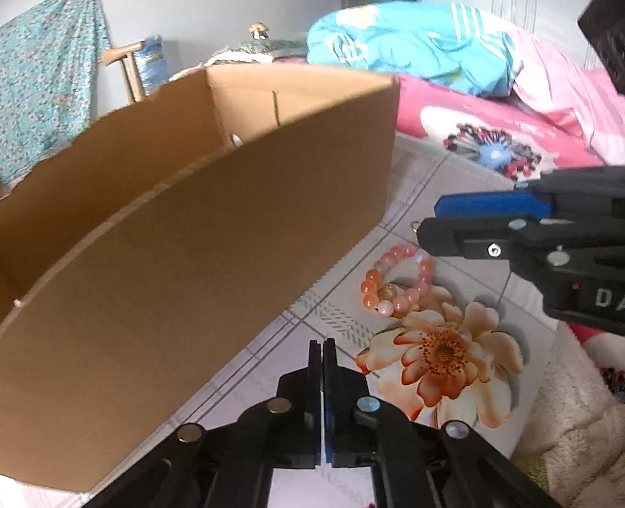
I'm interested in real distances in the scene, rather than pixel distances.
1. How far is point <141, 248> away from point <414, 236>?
My estimate is 0.185m.
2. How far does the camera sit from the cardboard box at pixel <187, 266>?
Looks like 0.091m.
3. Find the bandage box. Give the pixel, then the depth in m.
I'd need a view that shows the bandage box, and this one doesn't.
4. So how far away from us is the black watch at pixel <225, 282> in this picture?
There isn't a black watch in this view.
